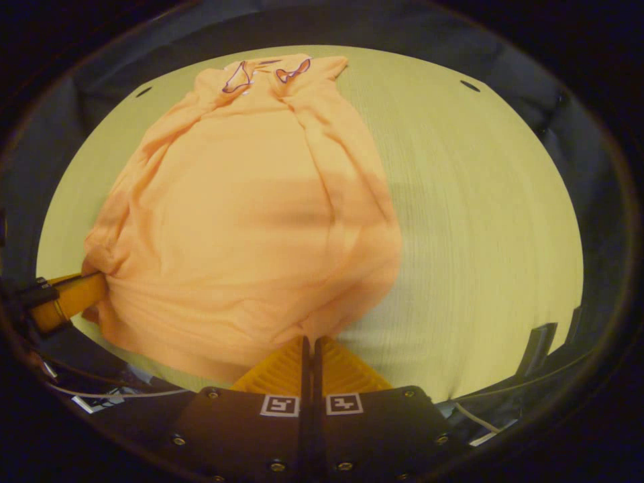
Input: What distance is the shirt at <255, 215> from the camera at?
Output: 0.157 m.
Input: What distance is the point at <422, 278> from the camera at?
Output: 0.149 m.
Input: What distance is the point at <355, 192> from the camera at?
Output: 0.163 m.
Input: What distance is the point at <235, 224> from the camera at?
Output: 0.154 m.
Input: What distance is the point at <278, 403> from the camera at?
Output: 0.058 m.
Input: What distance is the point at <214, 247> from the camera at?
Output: 0.148 m.
